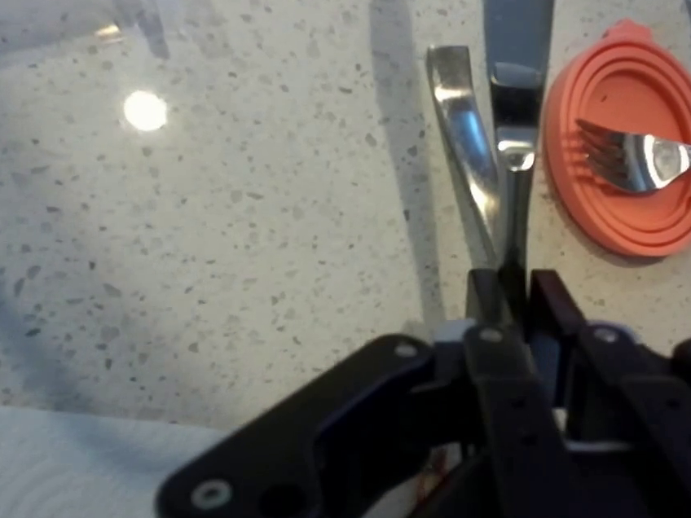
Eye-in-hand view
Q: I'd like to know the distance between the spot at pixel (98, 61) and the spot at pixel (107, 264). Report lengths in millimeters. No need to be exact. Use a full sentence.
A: The real-world distance between the spot at pixel (98, 61) and the spot at pixel (107, 264) is approximately 56 mm.
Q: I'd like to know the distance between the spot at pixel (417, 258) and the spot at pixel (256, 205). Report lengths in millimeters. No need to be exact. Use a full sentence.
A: The real-world distance between the spot at pixel (417, 258) and the spot at pixel (256, 205) is approximately 57 mm.
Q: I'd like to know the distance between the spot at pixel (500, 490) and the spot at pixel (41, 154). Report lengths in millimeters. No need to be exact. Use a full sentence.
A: The real-world distance between the spot at pixel (500, 490) and the spot at pixel (41, 154) is approximately 145 mm.
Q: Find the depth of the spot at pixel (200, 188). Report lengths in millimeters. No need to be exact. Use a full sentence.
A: Measured from the camera, the spot at pixel (200, 188) is 178 mm away.
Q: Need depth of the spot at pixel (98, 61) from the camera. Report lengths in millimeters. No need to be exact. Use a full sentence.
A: The distance from the camera to the spot at pixel (98, 61) is 171 mm.
